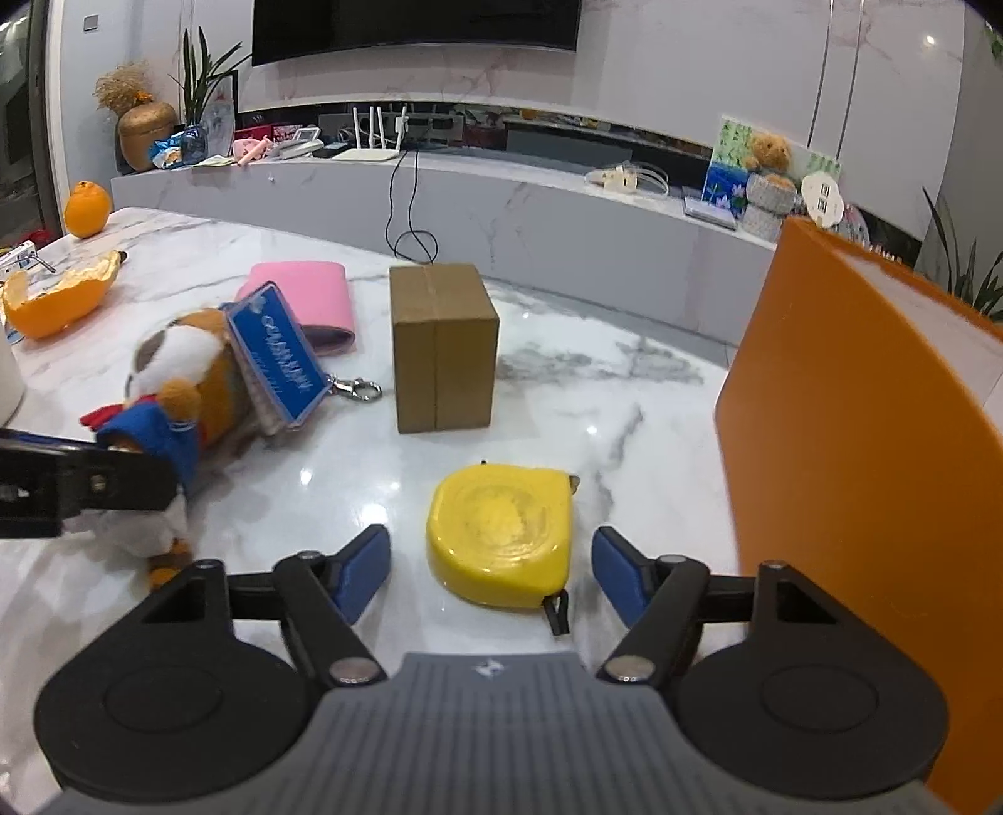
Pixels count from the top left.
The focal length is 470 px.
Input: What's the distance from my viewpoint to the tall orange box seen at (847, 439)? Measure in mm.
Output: It's roughly 113 mm from the lens.
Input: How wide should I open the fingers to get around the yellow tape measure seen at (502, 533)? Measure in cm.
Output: My estimate is 4.8 cm.
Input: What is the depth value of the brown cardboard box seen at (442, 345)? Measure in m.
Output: Roughly 0.185 m from the viewpoint.
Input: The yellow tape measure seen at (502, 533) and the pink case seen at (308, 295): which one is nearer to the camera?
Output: The yellow tape measure, it seems.
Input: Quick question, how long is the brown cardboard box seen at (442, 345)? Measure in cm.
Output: Best guess, 7.9 cm.
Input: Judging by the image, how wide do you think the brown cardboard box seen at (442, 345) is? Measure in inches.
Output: About 1.7 in across.
